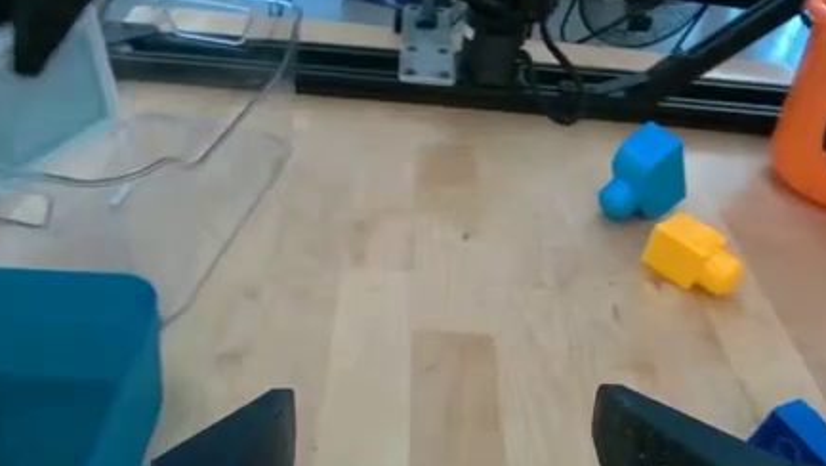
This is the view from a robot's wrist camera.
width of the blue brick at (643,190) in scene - 48 millimeters
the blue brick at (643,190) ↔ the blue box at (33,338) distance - 387 millimeters
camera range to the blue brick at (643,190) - 428 millimeters
